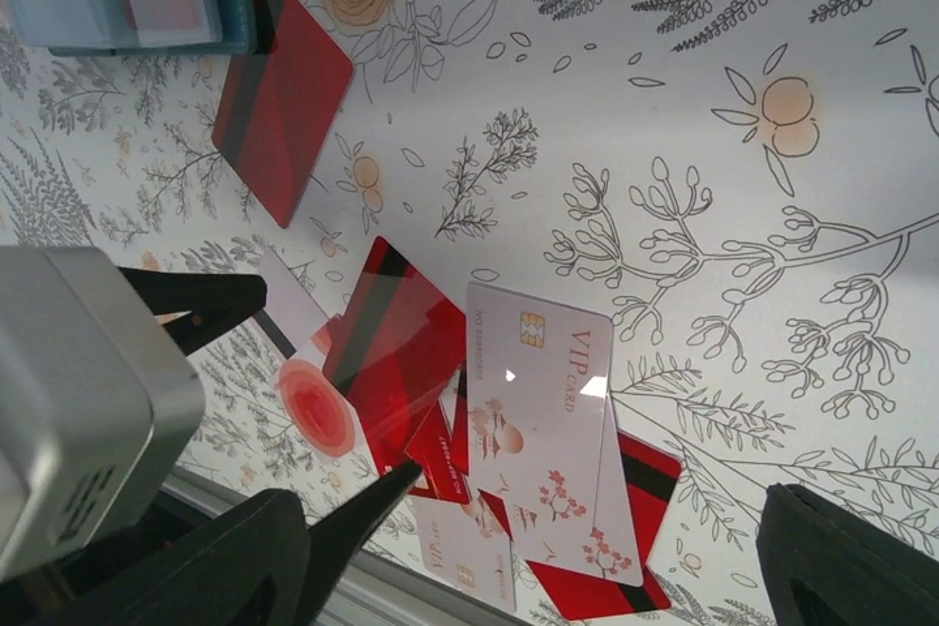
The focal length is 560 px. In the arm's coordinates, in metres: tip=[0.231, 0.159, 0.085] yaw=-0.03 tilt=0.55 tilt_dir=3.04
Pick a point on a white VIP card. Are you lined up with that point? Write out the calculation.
White VIP card: at (537, 342)
Going straight down, the gripper lands at: (688, 341)
Offset right in the picture ≈ -0.049 m
Offset up in the picture ≈ -0.011 m
Picture right, in the arm's axes = (cos(yaw), sin(yaw)) = (cos(-0.03), sin(-0.03)) = (1.000, -0.030)
Picture up, in the arm's axes = (-sin(yaw), cos(yaw)) = (0.030, 1.000)
Move = offset right * picture right + offset up * picture up = -0.049 * (1.000, -0.030) + (-0.011) * (0.030, 1.000) = (-0.049, -0.010) m
Goal = tip + move = (0.231, 0.159) + (-0.049, -0.010) = (0.182, 0.149) m
Length of the move = sqrt((-0.049)^2 + (-0.010)^2) = 0.050 m
Lined up (within 0.02 m)? 0.050 >= 0.02, so no
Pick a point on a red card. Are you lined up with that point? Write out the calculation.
Red card: at (399, 338)
Going straight down, the gripper lands at: (688, 341)
Offset right in the picture ≈ -0.113 m
Offset up in the picture ≈ -0.024 m
Picture right, in the arm's axes = (cos(yaw), sin(yaw)) = (cos(-0.03), sin(-0.03)) = (1.000, -0.030)
Picture up, in the arm's axes = (-sin(yaw), cos(yaw)) = (0.030, 1.000)
Move = offset right * picture right + offset up * picture up = -0.113 * (1.000, -0.030) + (-0.024) * (0.030, 1.000) = (-0.114, -0.021) m
Goal = tip + move = (0.231, 0.159) + (-0.114, -0.021) = (0.117, 0.138) m
Length of the move = sqrt((-0.114)^2 + (-0.021)^2) = 0.116 m
Lined up (within 0.02 m)? 0.116 >= 0.02, so no
